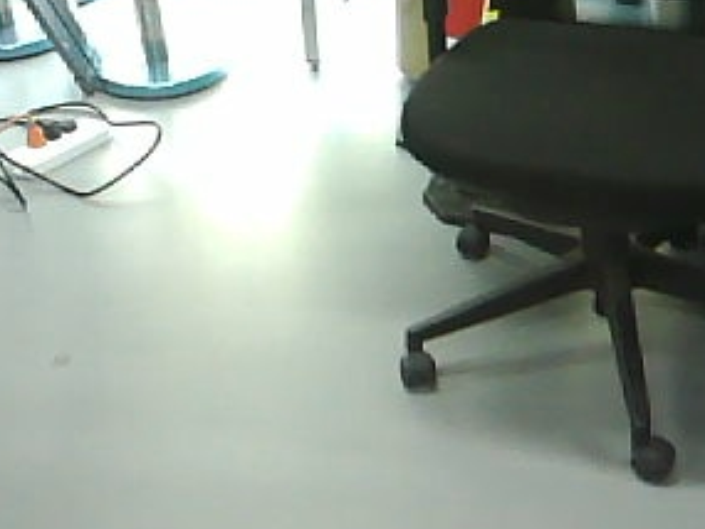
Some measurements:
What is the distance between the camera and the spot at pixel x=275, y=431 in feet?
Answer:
~6 ft
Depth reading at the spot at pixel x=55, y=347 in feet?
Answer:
~6 ft
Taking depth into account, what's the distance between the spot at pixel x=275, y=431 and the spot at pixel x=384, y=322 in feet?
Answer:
~1 ft
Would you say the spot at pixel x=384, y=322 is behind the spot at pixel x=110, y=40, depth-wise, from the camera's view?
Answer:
no
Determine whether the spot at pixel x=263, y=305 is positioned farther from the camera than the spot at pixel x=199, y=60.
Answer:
no
